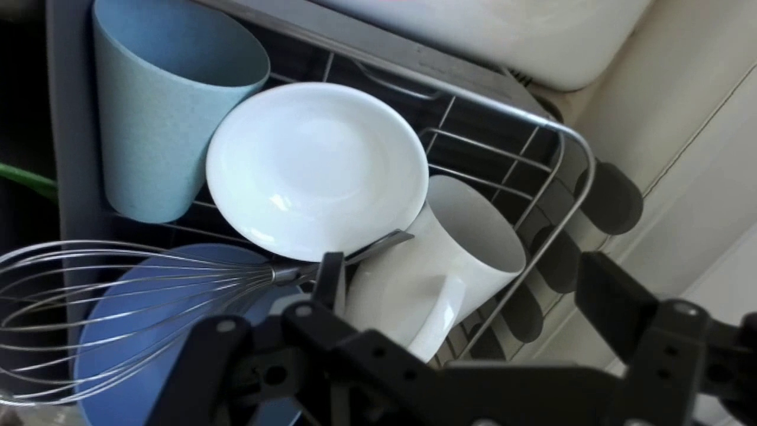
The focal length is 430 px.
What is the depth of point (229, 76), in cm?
27.2
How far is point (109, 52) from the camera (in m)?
0.21
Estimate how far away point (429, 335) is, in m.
0.27
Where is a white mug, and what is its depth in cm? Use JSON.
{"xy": [419, 287], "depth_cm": 29.9}
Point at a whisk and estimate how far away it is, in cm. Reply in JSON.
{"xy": [180, 286], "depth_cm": 32.7}
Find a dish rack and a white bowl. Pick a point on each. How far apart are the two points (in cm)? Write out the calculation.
Dish rack: pixel (492, 138), depth ~ 34.0 cm
White bowl: pixel (316, 167), depth ~ 29.1 cm
Offset in the image plane ~ 13.4 cm
Depth offset = 34.0 - 29.1 = 4.9 cm
Straight-line distance = sqrt(offset in the image plane**2 + depth offset**2) = sqrt(13.4**2 + 4.9**2) = 14.3 cm
